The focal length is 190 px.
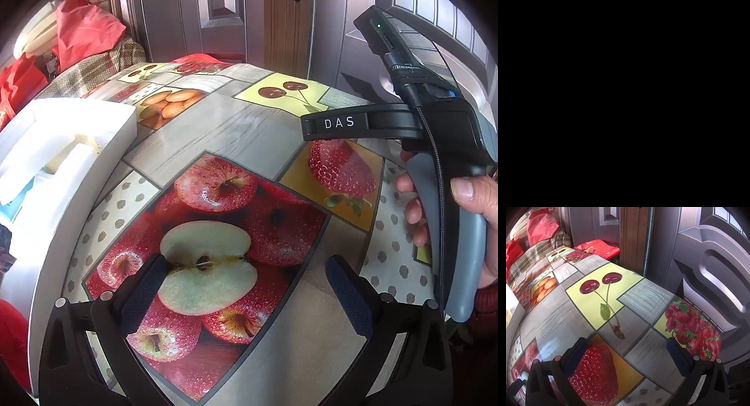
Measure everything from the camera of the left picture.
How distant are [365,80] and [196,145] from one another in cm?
49.1

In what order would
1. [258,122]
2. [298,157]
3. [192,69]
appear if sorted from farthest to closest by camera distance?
[192,69], [258,122], [298,157]

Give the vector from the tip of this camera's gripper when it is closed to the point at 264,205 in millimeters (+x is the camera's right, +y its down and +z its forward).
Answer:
(13, -34, 5)

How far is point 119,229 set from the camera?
0.127 metres

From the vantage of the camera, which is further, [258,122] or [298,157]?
[258,122]

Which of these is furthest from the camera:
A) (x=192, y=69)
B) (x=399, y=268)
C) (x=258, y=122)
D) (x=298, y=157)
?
(x=192, y=69)

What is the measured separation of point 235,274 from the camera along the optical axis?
0.109 meters

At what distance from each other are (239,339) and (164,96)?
32.6 cm

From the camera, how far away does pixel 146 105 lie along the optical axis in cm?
24.3

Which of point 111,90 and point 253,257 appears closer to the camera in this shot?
point 253,257

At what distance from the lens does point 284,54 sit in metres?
0.344

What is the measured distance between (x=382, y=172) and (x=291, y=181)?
0.327 ft

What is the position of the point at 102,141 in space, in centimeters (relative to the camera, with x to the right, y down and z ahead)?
(-19.3, -8.4, 19.4)

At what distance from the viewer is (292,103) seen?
0.218 metres

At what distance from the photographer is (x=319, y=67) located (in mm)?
413

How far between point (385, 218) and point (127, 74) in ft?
2.102

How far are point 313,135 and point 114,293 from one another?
5.92 inches

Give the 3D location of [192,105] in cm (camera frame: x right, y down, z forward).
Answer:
(-7.3, -13.3, 22.7)

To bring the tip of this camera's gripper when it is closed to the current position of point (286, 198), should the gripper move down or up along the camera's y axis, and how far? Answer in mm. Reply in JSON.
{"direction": "up", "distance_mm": 39}

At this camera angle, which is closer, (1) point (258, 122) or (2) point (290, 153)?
(2) point (290, 153)

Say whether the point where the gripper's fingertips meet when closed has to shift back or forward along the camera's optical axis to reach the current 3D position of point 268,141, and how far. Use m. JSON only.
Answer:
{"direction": "forward", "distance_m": 0.045}

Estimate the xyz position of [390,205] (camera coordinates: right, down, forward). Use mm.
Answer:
(125, 1, 132)

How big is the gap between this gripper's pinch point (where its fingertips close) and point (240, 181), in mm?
57

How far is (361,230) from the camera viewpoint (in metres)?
0.122

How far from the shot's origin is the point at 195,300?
0.100 metres

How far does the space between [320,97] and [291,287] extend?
0.818 feet

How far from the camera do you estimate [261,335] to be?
3.48 inches
